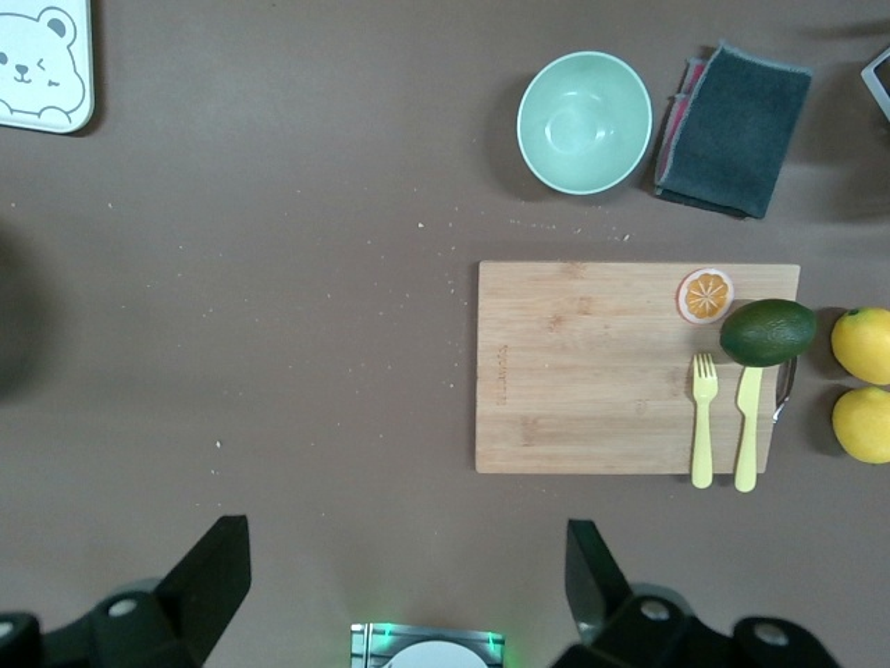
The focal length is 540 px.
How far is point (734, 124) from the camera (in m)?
0.505
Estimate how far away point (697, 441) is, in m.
0.589
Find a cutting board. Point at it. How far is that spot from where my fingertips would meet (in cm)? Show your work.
Where the fingertips would meet: pixel (412, 532), depth ≈ 16.4 cm
Cutting board: pixel (633, 365), depth ≈ 57.0 cm
Ahead = object depth − fingertip depth = 57.0 − 16.4 = 40.6 cm
Right of the fingertips ≈ 20.7 cm
Down from the fingertips ≈ -2.9 cm
Total distance = √(ahead² + right² + down²) = √(40.6² + 20.7² + (-2.9)²) = 45.7 cm
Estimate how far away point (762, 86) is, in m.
0.499
